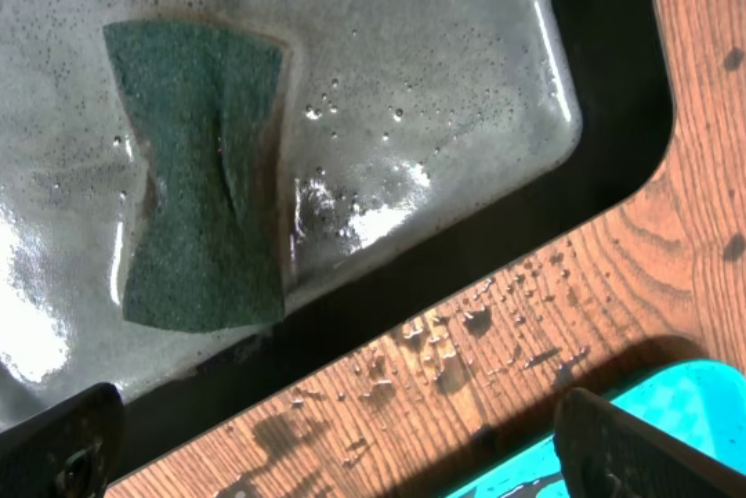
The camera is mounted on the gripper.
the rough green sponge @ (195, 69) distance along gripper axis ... 0.059 m
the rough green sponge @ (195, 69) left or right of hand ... left
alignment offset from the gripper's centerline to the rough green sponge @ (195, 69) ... 0.038 m to the left, 0.063 m up
